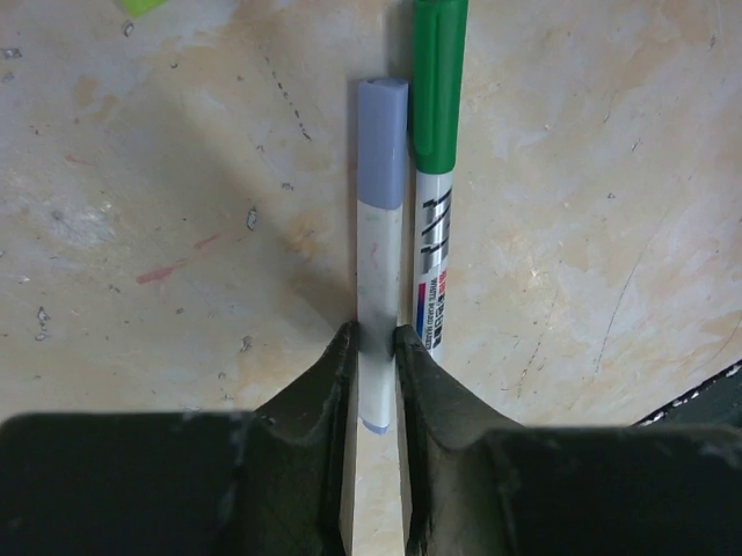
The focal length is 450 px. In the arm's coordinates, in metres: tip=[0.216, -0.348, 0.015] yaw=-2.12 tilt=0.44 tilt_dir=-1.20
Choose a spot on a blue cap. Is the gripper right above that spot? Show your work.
Blue cap: pixel (383, 97)
Where the gripper would land: (379, 337)
Offset right in the image ≈ 0.000 m
Offset up in the image ≈ 0.075 m
Image right, in the arm's axes = (cos(yaw), sin(yaw)) = (cos(-2.12), sin(-2.12)) = (-0.522, -0.853)
Image up, in the arm's axes = (-sin(yaw), cos(yaw)) = (0.853, -0.522)
Move = offset right · image right + offset up · image up = 0.000 · (-0.522, -0.853) + 0.075 · (0.853, -0.522) = (0.064, -0.039) m
New position = tip + move = (0.216, -0.348) + (0.064, -0.039) = (0.280, -0.387) m
Distance to move = √(0.064² + (-0.039)²) = 0.075 m
Lined up (within 0.02 m)? 0.075 ≥ 0.02, so no
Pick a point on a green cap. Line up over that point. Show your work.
Green cap: pixel (438, 17)
Where the gripper would land: (379, 337)
Offset right in the image ≈ 0.012 m
Offset up in the image ≈ 0.092 m
Image right, in the arm's axes = (cos(yaw), sin(yaw)) = (cos(-2.12), sin(-2.12)) = (-0.522, -0.853)
Image up, in the arm's axes = (-sin(yaw), cos(yaw)) = (0.853, -0.522)
Move = offset right · image right + offset up · image up = 0.012 · (-0.522, -0.853) + 0.092 · (0.853, -0.522) = (0.072, -0.058) m
New position = tip + move = (0.216, -0.348) + (0.072, -0.058) = (0.288, -0.406) m
Distance to move = √(0.072² + (-0.058)²) = 0.092 m
Lined up before the move (within 0.02 m)? 0.092 ≥ 0.02, so no
